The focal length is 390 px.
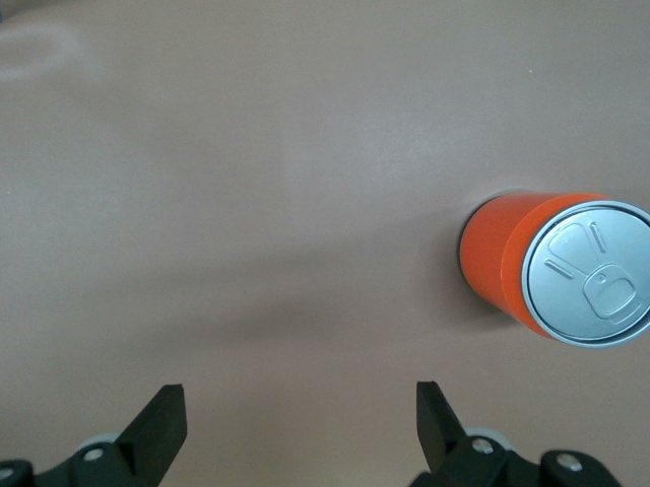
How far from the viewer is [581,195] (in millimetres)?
431

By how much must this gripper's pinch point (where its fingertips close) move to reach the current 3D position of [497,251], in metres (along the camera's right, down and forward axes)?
(0.218, -0.052, 0.316)

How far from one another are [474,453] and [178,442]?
0.114m

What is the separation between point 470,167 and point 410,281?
20.2 centimetres

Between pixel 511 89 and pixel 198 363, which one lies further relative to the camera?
pixel 198 363

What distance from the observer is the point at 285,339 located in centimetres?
65.9

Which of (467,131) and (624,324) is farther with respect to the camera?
(467,131)

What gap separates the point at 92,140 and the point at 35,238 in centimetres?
19.6

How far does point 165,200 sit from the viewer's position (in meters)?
0.636

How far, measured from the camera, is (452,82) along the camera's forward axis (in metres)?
0.596

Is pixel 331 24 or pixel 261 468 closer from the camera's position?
pixel 331 24

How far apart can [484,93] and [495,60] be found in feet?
0.166

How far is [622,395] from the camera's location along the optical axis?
2.128 ft

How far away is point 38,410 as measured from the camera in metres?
0.693

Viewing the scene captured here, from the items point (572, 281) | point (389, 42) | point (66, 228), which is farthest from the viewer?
point (66, 228)

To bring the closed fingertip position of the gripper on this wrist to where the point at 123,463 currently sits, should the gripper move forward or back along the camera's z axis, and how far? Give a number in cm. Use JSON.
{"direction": "back", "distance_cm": 5.6}

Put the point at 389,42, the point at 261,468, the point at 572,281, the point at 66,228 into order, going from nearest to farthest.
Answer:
the point at 572,281
the point at 389,42
the point at 66,228
the point at 261,468

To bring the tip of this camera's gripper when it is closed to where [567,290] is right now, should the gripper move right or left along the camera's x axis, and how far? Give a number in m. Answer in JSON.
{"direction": "right", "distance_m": 0.272}

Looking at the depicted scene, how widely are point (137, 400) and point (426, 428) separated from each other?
0.692 m

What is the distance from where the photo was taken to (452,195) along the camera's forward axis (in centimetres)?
61.8

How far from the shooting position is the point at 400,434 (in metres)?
0.673

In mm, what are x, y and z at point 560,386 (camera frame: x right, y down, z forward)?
(389, 236, 651)

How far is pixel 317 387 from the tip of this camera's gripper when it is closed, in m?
0.536

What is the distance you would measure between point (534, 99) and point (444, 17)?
0.185m

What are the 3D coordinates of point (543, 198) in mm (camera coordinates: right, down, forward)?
(258, -56, 466)

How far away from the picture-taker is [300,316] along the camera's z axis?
0.653 metres

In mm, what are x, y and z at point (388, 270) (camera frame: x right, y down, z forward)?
(98, 41, 637)
